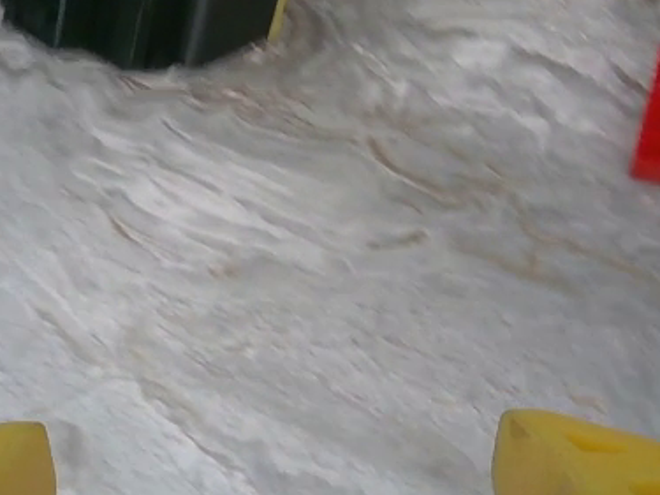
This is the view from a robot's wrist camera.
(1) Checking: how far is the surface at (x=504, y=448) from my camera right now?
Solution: about 96 mm
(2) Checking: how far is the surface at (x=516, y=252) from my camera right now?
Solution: about 279 mm
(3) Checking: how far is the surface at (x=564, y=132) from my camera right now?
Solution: about 286 mm
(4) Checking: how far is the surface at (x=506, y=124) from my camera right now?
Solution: about 294 mm
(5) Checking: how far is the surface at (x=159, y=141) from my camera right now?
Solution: about 342 mm
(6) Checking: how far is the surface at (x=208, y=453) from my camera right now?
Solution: about 291 mm
